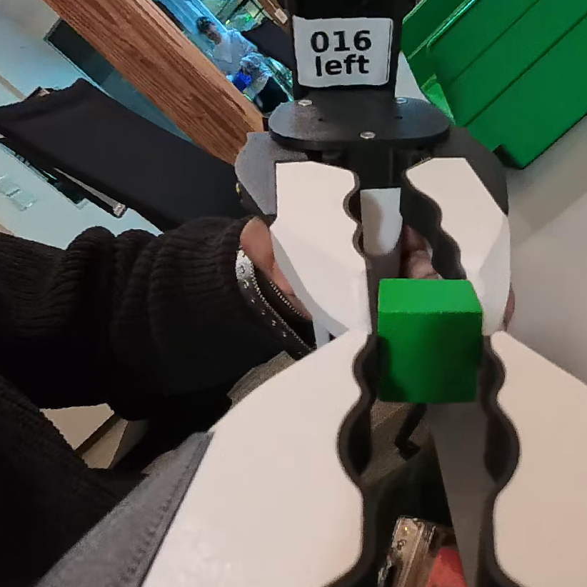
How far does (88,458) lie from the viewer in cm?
288.9

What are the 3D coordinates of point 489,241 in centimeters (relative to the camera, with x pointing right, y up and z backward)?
(6.1, 1.6, -17.1)

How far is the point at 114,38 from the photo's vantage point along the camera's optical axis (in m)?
1.860

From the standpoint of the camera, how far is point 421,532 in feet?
0.873

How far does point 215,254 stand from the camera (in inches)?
15.59

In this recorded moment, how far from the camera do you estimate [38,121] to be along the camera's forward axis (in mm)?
1103

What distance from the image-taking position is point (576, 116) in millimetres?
366

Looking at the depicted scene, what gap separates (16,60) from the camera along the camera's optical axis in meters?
5.435

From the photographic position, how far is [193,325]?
0.414m

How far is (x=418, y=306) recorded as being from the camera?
0.137 meters
